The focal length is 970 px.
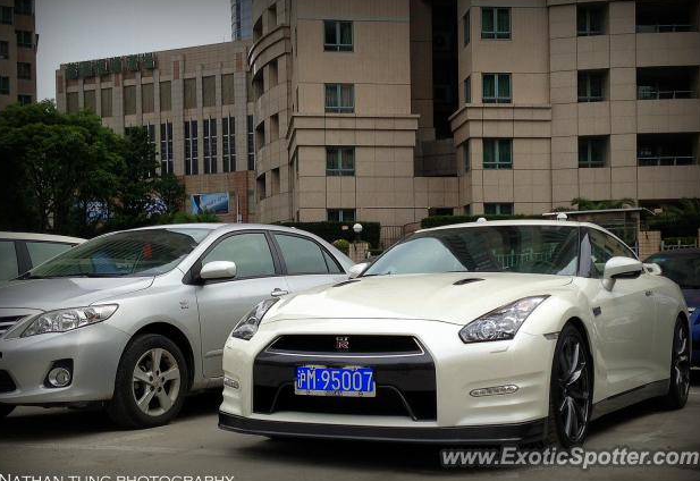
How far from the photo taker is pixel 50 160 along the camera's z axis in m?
52.5

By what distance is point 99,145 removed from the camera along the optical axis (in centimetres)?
5451

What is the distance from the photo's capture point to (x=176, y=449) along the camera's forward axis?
19.6 ft

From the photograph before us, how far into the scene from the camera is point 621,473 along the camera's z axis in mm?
5106

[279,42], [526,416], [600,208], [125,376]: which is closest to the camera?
[526,416]

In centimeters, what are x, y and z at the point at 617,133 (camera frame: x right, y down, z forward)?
(1289, -516, 4668)

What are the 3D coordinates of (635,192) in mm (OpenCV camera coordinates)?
(13727, -2315, 46564)

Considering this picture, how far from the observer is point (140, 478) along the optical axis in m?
5.09

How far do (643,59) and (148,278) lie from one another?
42.9 meters

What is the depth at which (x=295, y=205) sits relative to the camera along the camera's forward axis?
170 feet

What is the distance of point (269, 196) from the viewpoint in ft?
192

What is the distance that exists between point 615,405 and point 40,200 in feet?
163

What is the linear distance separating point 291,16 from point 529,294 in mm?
49910

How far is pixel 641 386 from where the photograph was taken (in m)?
6.70

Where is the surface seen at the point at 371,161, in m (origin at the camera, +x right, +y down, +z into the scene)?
(1.08, -3.95, 48.55)

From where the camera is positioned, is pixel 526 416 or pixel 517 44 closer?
pixel 526 416

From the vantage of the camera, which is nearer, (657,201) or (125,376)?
(125,376)

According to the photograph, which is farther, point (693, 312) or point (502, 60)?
point (502, 60)

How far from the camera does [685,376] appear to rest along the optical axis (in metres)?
7.76

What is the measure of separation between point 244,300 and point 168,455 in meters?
2.25

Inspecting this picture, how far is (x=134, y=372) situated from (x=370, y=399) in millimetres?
2305

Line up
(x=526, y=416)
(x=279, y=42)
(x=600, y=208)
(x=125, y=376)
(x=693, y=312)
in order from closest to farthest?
(x=526, y=416), (x=125, y=376), (x=693, y=312), (x=600, y=208), (x=279, y=42)

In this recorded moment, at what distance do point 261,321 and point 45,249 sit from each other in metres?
4.59
